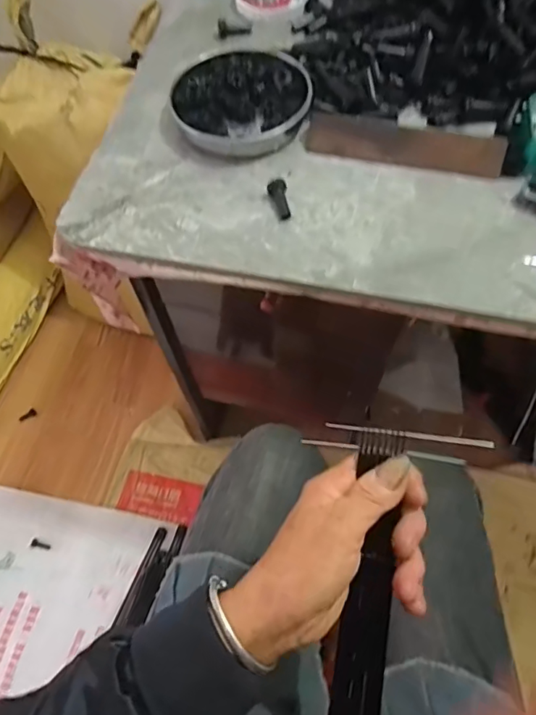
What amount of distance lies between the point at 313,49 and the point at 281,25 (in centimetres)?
7.9

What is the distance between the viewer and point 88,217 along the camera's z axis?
474 mm

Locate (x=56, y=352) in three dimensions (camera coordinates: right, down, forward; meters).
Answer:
(-0.546, -0.014, 1.303)

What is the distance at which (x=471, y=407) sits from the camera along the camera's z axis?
3.904ft

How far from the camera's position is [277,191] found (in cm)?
46.1

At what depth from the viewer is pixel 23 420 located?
4.018ft

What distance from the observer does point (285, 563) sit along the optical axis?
27.9 cm

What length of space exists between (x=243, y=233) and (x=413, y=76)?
0.24 m

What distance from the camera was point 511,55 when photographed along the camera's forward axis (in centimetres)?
49.4

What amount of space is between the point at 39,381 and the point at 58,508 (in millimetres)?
335

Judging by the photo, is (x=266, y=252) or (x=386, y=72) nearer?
(x=266, y=252)

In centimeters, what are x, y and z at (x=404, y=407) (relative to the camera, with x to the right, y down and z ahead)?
(31.1, 11.5, 115.0)

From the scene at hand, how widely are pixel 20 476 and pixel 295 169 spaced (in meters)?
1.01

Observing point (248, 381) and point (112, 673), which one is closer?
point (112, 673)

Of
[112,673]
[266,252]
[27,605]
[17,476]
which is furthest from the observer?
[17,476]

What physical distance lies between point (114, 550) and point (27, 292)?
666 mm

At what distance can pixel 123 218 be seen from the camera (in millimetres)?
470

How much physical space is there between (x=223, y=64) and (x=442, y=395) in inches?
32.26

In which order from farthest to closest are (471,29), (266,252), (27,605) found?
(27,605), (471,29), (266,252)

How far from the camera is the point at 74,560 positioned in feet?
3.50

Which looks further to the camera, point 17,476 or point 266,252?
point 17,476

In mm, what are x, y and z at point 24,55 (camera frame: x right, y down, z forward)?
(-428, -530, 887)

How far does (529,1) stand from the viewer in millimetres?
478
